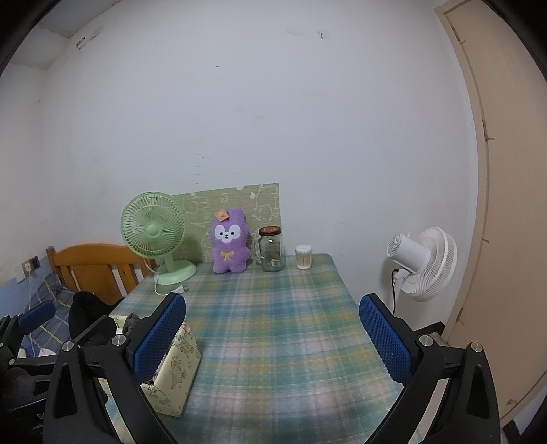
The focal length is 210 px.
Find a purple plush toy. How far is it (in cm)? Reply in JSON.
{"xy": [228, 235], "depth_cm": 70.6}
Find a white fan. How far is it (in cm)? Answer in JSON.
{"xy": [428, 259], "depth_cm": 60.0}
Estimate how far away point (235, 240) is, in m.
0.704
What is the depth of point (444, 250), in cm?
53.4
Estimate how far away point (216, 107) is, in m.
0.647
